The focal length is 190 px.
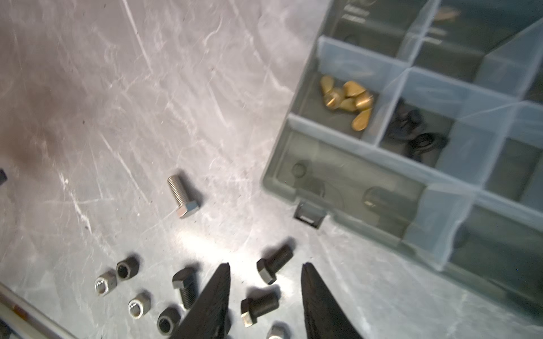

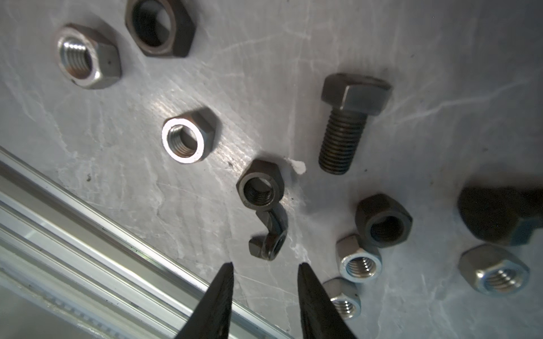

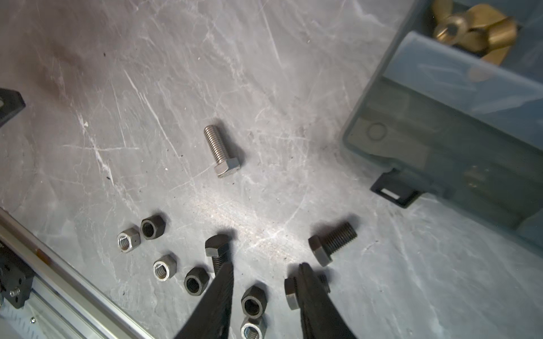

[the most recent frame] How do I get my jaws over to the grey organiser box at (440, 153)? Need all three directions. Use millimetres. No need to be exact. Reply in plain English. About 143 millimeters to the right, 27 millimeters up and 77 millimeters forward.
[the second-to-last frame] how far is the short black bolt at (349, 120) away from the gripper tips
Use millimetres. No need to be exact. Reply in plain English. Around 78 millimeters, I'd say.
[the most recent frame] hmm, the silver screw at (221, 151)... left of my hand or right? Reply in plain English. From what I can see, left.
